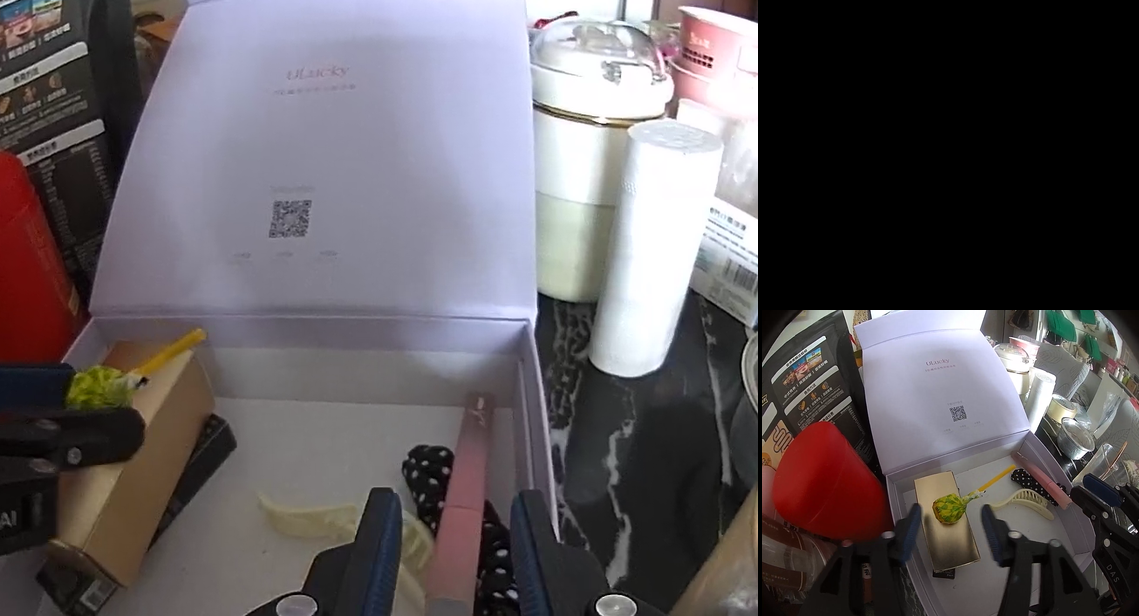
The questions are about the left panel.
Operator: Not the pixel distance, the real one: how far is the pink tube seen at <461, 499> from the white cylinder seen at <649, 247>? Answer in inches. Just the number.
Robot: 5.6
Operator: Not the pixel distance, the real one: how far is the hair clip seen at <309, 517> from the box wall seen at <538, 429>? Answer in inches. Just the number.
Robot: 3.8
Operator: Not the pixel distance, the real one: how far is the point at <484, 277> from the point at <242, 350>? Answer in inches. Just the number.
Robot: 4.7
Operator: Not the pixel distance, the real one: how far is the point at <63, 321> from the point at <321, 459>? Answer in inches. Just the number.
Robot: 6.0
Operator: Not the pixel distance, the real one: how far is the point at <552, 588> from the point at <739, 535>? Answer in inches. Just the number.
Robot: 2.2
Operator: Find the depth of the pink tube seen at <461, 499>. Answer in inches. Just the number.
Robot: 6.7
